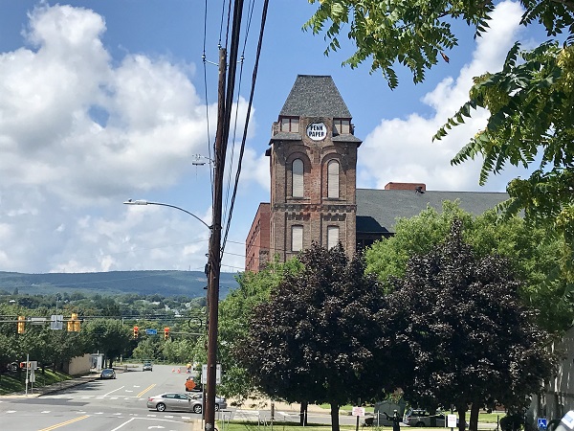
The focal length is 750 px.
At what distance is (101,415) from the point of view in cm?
4547

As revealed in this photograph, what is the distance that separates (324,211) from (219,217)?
5020 centimetres

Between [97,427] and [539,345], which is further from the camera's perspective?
[97,427]

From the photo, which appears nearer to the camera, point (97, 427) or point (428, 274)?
point (428, 274)

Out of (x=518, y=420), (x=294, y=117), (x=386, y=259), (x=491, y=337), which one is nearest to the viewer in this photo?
(x=491, y=337)

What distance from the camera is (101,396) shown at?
6438 cm

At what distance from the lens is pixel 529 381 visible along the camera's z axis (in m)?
26.5

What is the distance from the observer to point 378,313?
27.7 m

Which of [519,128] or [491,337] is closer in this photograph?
[519,128]

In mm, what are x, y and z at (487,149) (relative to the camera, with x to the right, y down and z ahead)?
(2208, -722, 8258)

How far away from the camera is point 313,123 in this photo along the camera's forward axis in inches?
2815

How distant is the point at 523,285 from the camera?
32750mm

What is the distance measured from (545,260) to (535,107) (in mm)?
32448

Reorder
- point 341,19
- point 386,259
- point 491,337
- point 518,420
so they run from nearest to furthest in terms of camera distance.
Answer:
point 341,19
point 491,337
point 518,420
point 386,259

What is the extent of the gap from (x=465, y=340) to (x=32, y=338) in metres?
55.8

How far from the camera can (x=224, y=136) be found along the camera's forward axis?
1608cm

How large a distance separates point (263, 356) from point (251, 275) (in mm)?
22615

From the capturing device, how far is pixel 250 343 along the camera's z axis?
28.9m

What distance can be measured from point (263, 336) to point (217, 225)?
8.66 m

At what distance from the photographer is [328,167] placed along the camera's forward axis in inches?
2813

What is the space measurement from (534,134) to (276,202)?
63.3 m

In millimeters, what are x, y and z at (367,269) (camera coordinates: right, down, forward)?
(4756, 3180, 44094)

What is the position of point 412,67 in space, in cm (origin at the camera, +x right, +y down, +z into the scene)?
(135, -159, 805)
